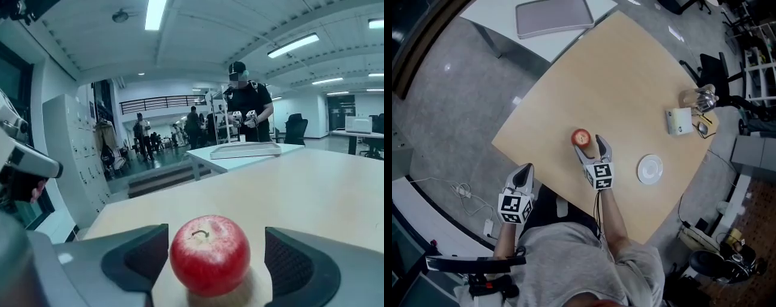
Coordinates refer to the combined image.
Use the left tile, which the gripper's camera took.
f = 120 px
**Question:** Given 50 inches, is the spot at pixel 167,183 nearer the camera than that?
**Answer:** No.

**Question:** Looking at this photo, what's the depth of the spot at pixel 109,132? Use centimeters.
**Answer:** 302.9 centimeters.

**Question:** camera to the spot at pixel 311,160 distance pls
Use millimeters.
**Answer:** 342 millimeters.

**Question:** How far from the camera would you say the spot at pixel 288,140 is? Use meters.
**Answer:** 2.024 meters.

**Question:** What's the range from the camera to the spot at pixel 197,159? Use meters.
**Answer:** 0.866 meters.

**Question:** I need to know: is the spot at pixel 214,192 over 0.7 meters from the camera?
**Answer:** No.

